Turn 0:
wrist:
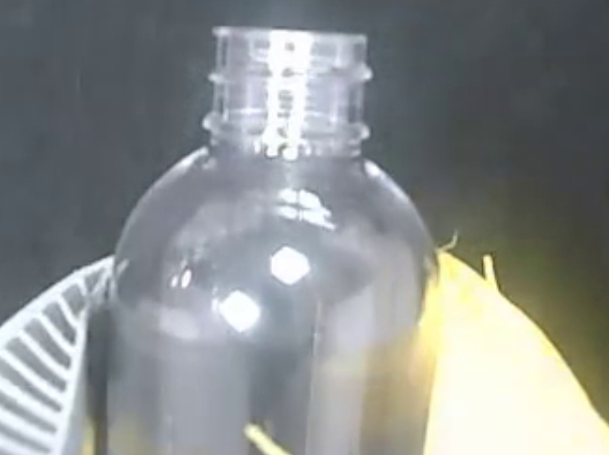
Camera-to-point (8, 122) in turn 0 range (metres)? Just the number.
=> 0.183
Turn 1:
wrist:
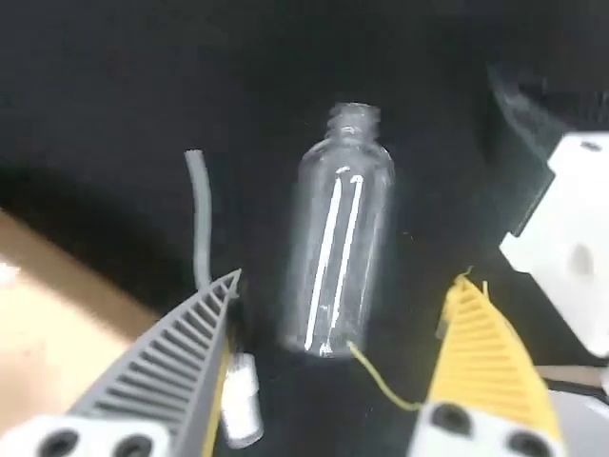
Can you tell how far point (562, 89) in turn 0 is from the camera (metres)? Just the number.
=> 0.196
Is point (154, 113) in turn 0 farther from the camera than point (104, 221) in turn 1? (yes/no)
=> no
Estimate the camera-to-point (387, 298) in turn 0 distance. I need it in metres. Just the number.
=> 0.101
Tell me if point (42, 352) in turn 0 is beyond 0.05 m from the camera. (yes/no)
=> yes
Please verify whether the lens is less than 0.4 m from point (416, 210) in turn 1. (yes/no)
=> yes
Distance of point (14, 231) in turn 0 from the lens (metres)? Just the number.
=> 0.187
